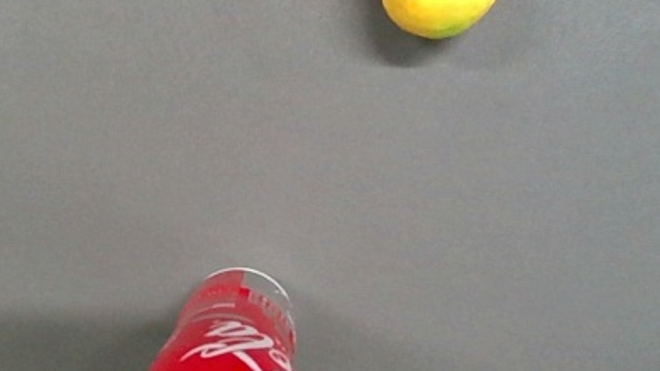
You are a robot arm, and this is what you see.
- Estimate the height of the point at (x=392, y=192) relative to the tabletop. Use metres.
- Approximately 0.00 m
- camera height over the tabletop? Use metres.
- Approximately 0.30 m
